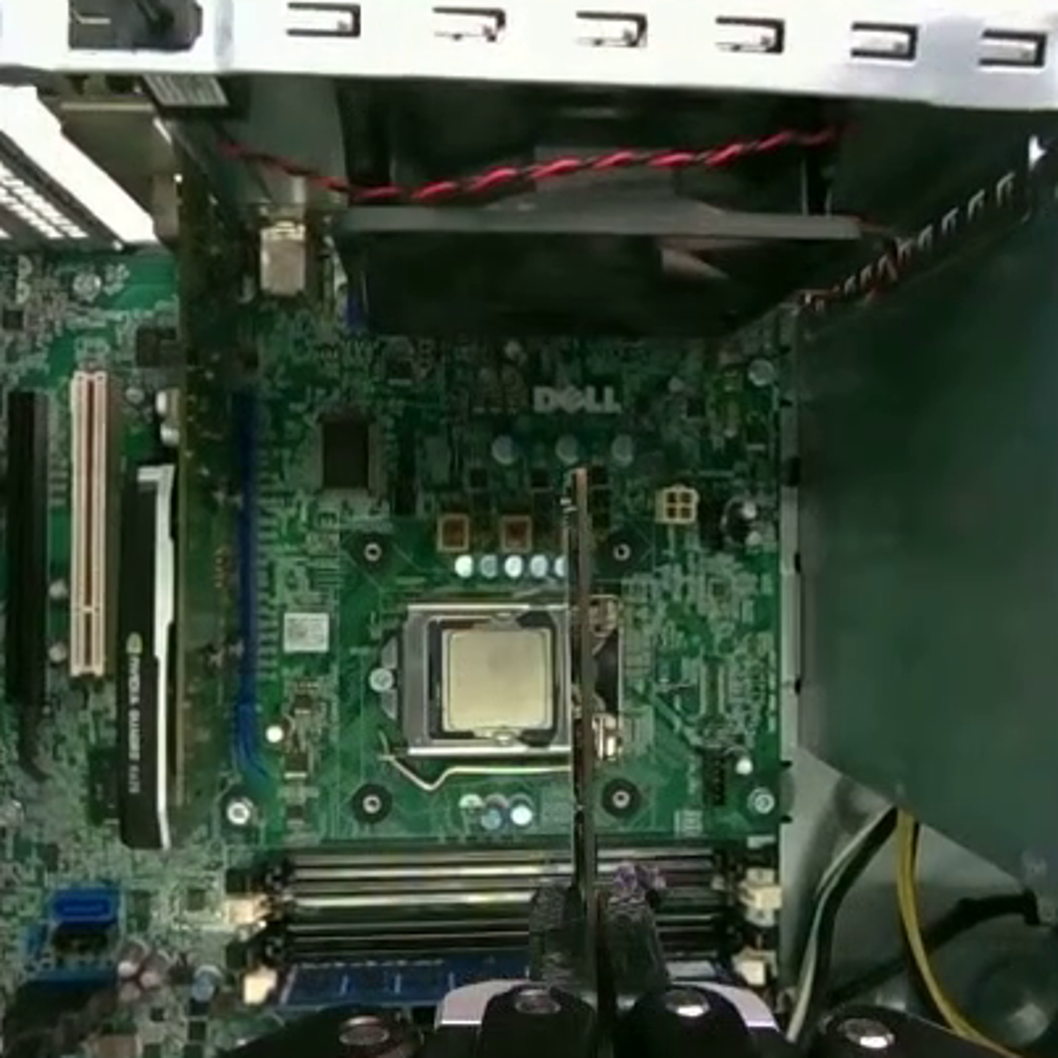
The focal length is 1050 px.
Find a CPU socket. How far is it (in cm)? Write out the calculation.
Location: (485, 667)
Opposite edges: (481, 604), (481, 756)
Span in pixels = 756 - 604 = 152 px
Real span ≈ 4.5 cm
Depth = focal length * real span / span in pixels = 1050 * 4.5 / 152 = 31.1 cm
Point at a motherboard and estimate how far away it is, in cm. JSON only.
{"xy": [269, 640], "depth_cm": 31.1}
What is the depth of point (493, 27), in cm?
16.0
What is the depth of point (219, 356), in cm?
27.0
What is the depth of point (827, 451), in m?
0.308
